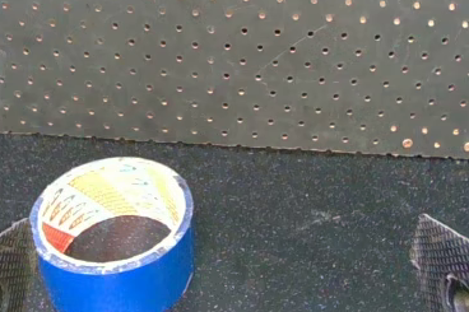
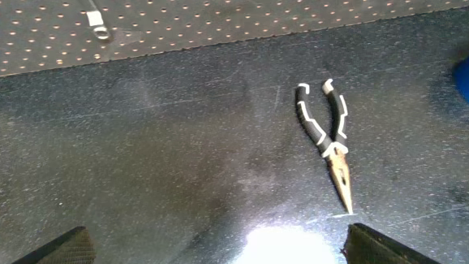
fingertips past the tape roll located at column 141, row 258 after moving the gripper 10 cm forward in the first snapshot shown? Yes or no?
Yes

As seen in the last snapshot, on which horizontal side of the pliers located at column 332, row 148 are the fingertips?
Left

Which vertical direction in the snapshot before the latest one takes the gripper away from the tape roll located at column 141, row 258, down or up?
Up

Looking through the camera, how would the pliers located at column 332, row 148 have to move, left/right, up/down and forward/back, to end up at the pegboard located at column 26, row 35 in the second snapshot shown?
Left: 36.7 cm, then up: 13.6 cm, then forward: 0.5 cm

